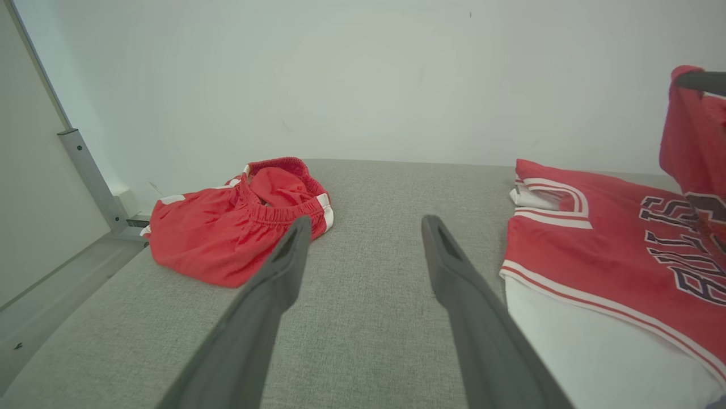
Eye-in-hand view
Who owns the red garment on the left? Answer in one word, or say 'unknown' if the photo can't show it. Unknown
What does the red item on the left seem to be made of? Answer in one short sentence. It seems to be made of fabric.
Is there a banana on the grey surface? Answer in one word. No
Which is farther away in this picture, the spot at [104, 253] or the spot at [80, 357]? The farther one is the spot at [104, 253].
